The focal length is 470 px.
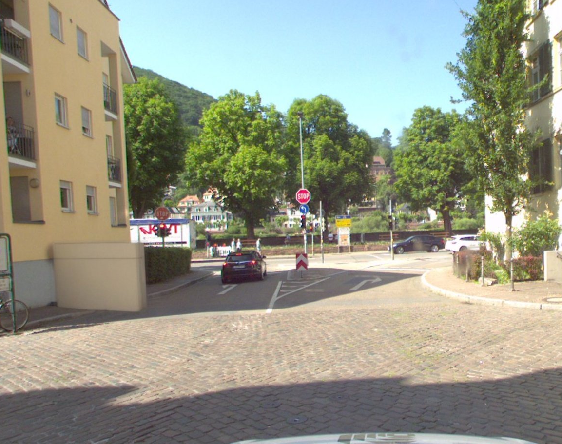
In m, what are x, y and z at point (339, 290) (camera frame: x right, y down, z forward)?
(2.04, 2.27, 15.68)

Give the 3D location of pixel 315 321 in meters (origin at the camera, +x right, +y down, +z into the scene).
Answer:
(0.75, 1.98, 9.40)

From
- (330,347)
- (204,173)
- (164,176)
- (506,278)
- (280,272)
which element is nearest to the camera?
(330,347)

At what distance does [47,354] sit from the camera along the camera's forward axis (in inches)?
322

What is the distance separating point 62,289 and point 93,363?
33.3 ft

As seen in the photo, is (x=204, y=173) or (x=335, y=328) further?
(x=204, y=173)

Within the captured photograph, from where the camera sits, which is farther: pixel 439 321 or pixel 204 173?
pixel 204 173

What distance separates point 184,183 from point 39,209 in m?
31.8

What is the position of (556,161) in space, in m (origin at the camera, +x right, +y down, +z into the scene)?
(9.81, -2.17, 15.41)

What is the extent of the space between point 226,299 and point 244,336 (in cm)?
669

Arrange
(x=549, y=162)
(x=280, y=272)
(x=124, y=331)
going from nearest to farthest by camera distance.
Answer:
(x=124, y=331) → (x=549, y=162) → (x=280, y=272)

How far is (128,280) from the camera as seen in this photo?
70.2 feet

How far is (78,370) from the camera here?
6.74 m

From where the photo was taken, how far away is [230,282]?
21.8 metres

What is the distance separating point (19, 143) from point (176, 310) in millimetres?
6999

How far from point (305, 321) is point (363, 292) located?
18.5 ft

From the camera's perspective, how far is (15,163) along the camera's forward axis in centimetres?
1518

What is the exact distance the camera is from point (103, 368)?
22.0 ft

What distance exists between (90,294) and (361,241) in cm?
3135

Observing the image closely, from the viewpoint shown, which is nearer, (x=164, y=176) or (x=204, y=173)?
(x=204, y=173)

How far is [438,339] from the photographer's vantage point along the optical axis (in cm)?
686

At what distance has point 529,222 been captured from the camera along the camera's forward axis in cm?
1434

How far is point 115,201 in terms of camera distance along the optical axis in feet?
78.8
